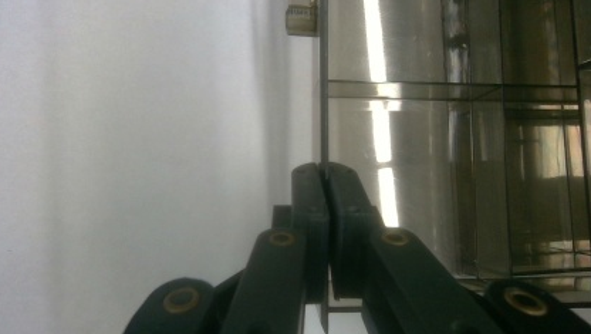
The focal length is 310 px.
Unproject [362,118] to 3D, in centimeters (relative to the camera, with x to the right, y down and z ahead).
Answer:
(3.5, -2.5, 15.9)

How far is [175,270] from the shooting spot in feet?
0.470

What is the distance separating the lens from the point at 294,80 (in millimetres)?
155

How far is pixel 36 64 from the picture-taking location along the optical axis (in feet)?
0.457

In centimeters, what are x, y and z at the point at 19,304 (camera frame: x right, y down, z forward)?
(-12.2, 6.1, 13.4)

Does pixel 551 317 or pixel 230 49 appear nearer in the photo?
pixel 551 317

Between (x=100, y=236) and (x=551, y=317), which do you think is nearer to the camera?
(x=551, y=317)

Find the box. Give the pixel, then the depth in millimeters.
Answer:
(419, 125), 163 millimeters

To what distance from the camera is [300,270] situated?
0.060 m

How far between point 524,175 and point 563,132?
32 mm

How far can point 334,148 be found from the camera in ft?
0.512

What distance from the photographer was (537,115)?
0.167m

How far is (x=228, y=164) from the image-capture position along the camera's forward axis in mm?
149

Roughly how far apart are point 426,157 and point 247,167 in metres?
0.093

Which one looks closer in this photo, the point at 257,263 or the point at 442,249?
the point at 257,263

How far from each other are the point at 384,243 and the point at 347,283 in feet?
0.056

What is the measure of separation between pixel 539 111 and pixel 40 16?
0.254 m

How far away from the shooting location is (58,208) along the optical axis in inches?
5.43
